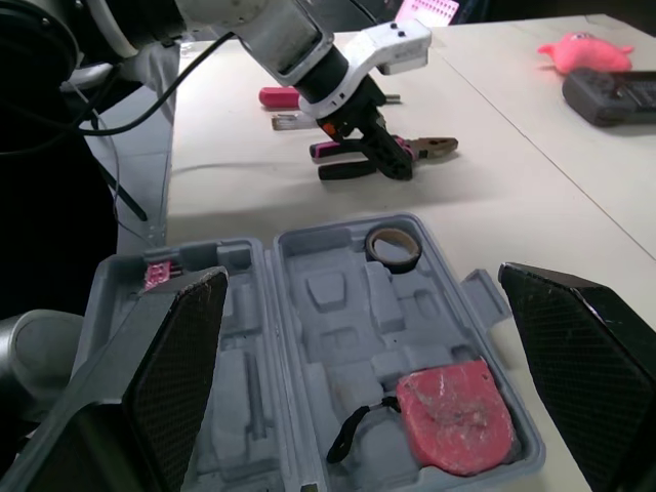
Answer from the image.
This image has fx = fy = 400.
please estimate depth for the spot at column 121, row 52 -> Around 0.277 m.
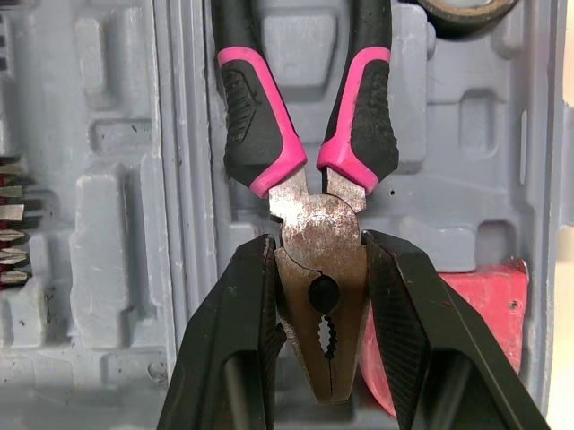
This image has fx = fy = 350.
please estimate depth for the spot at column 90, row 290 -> Around 0.126 m.
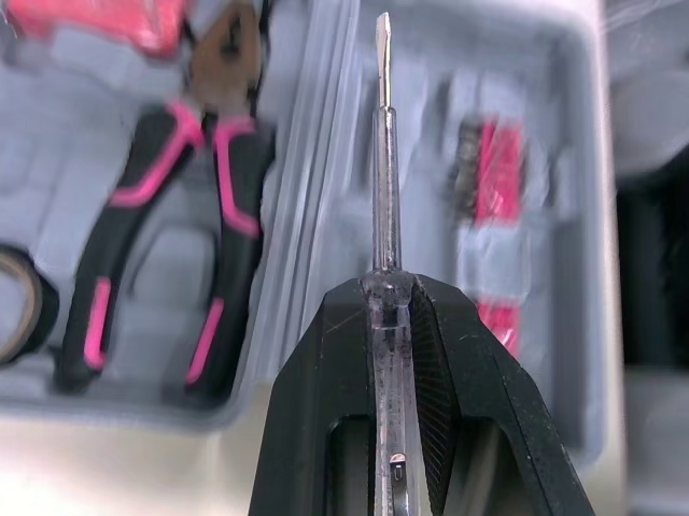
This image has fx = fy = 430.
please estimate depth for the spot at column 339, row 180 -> Around 0.174 m.
